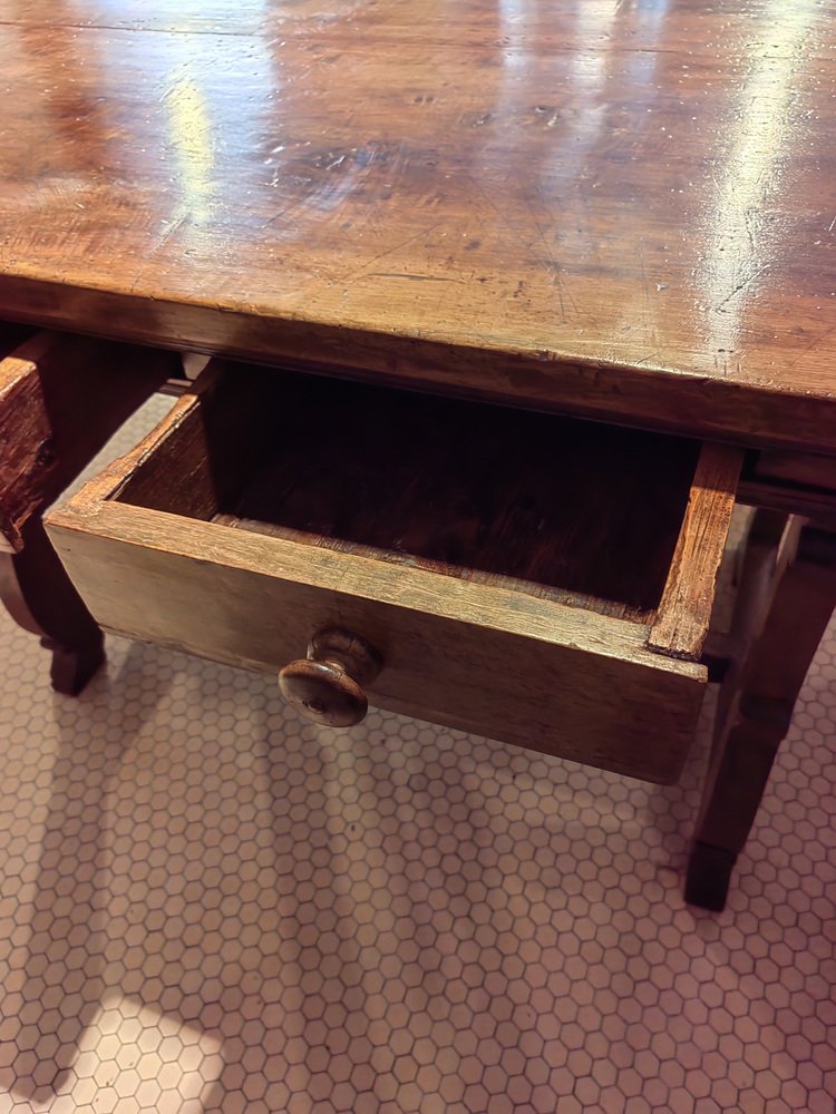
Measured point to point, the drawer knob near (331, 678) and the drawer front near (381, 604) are 2.1 inches apart.
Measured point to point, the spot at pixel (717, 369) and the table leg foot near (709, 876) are 21.7 inches apart.
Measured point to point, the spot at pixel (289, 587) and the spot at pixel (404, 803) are 20.7 inches apart.
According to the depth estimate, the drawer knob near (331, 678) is 27.4 inches from the camera.
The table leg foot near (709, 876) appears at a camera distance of 41.8 inches.
